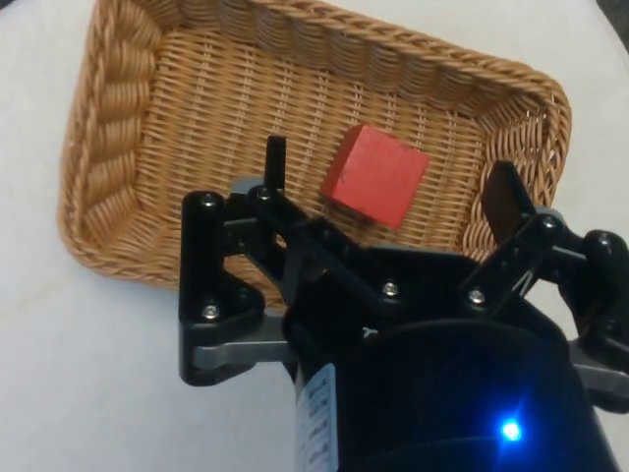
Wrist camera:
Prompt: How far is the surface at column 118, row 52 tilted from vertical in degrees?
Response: 19 degrees

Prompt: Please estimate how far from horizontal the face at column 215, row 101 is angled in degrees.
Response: 2 degrees

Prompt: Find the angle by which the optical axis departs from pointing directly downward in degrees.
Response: 11 degrees

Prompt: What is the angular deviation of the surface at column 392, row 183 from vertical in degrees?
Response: 85 degrees

